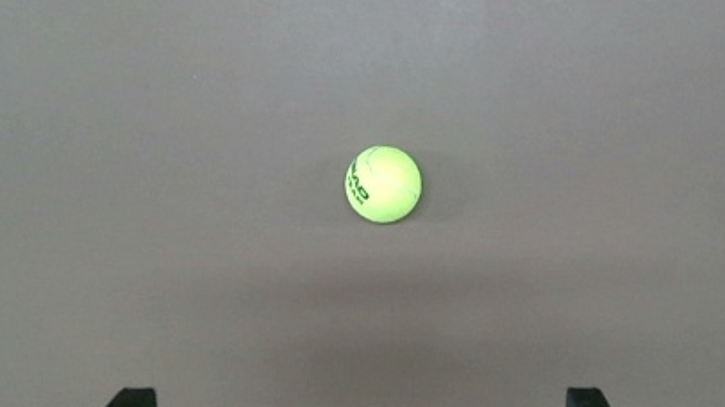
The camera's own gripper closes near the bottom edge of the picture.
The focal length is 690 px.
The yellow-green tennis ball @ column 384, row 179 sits 42.1 centimetres from the gripper's fingertips.
